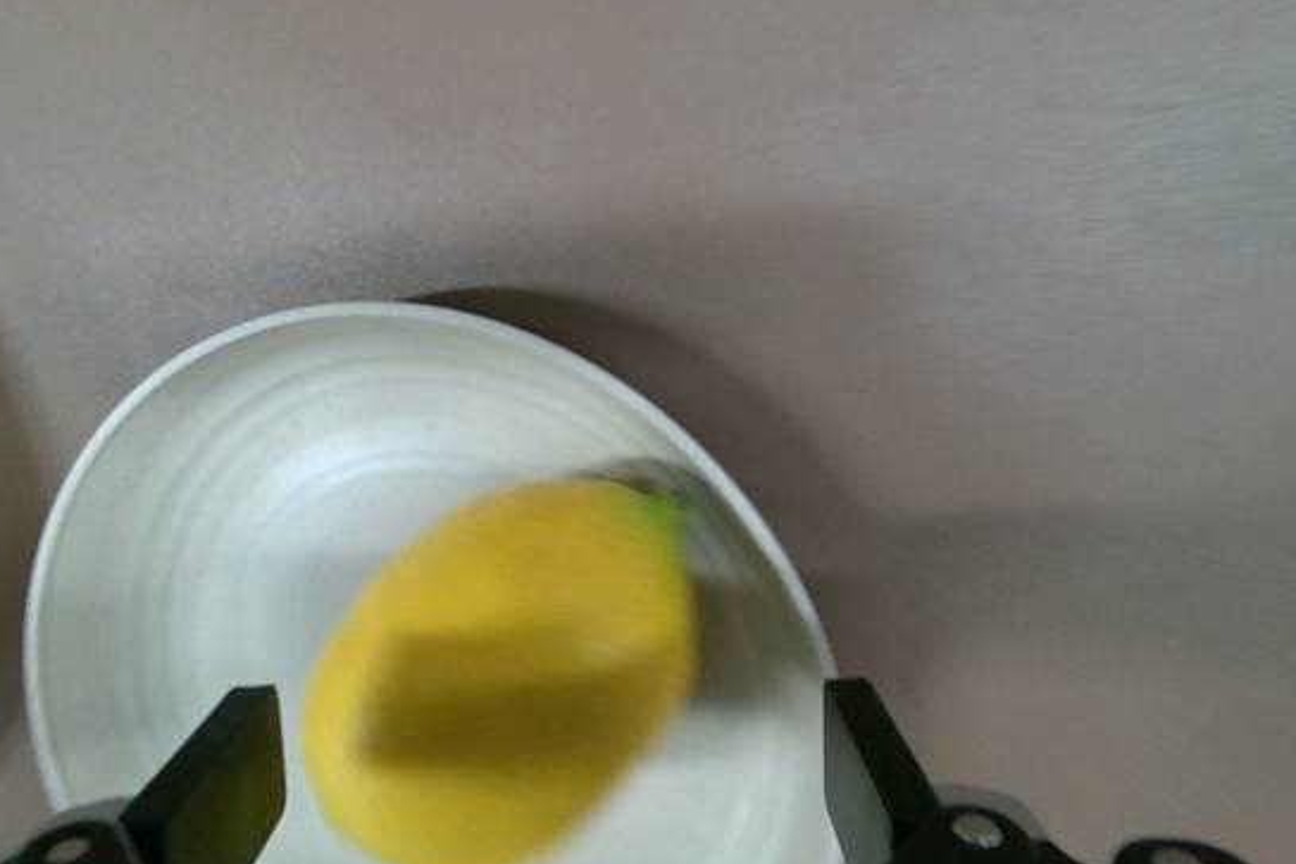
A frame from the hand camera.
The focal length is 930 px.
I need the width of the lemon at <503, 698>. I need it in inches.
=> 2.2 inches.
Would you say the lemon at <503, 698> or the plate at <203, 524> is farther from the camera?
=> The plate.
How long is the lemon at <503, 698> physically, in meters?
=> 0.081 meters.
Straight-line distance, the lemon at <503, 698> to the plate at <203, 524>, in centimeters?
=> 10.0 centimeters.
